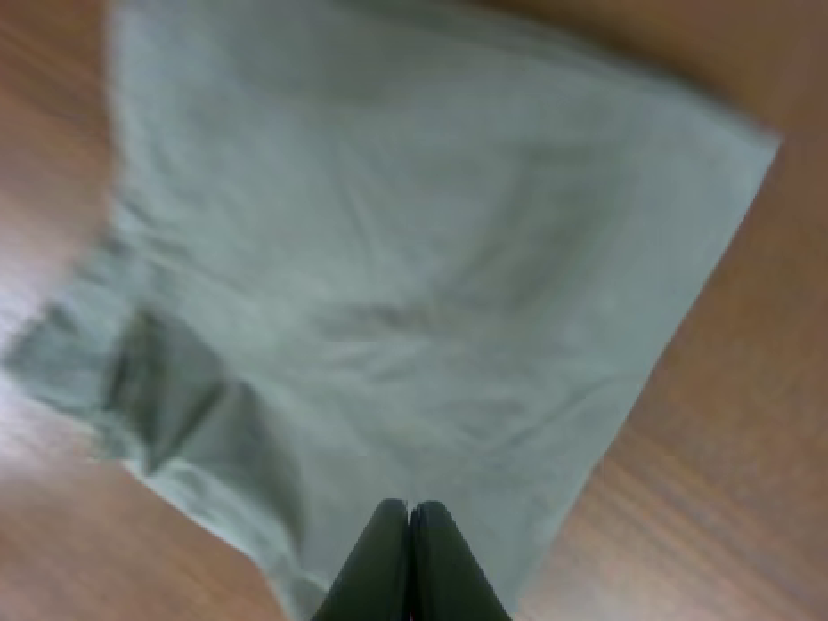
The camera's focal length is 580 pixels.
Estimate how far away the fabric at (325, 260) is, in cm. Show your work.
Actual size ≈ 30.0 cm
Edges: (119, 142), (618, 427)
Size in the image = √((618 - 119)² + (427 - 142)²) = 575 px
Depth = focal length × actual size / size in the image = 580 × 30.0 / 575 = 30.3 cm
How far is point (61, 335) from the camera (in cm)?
31.5
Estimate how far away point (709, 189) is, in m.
0.274
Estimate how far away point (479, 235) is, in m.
0.288
